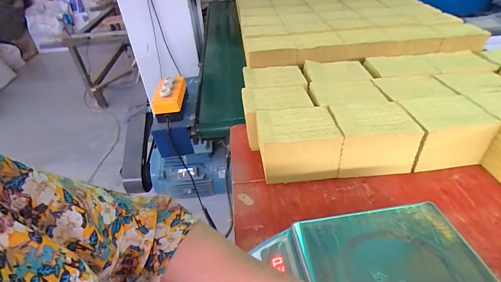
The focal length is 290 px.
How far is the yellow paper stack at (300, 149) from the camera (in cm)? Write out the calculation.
Edge pixels: (257, 138), (343, 138)
Real size ≈ 19.2 cm
Size in pixels = 343 − 257 = 86 px
Distance from the camera = focal length × real size ÷ size in pixels = 290 × 19.2 ÷ 86 = 64.7 cm
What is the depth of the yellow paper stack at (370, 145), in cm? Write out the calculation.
Edge pixels: (341, 132), (424, 132)
Real size ≈ 18.7 cm
Size in pixels = 424 − 341 = 83 px
Distance from the camera = focal length × real size ÷ size in pixels = 290 × 18.7 ÷ 83 = 65.3 cm
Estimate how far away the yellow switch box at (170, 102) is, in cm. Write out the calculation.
Edge pixels: (175, 75), (175, 121)
Real size ≈ 13.0 cm
Size in pixels = 121 − 75 = 46 px
Distance from the camera = focal length × real size ÷ size in pixels = 290 × 13.0 ÷ 46 = 82.0 cm
